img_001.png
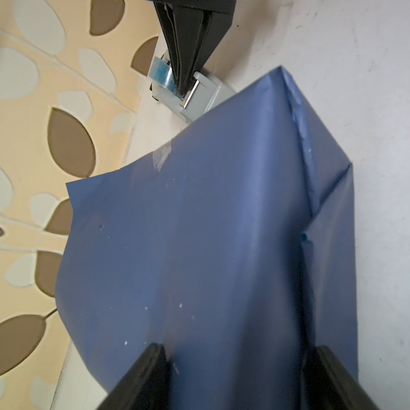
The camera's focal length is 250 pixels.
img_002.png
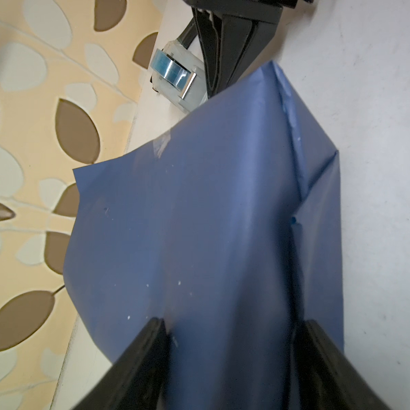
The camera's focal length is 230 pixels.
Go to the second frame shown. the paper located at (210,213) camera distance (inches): 3
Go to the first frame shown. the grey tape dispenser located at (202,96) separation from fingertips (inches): 8
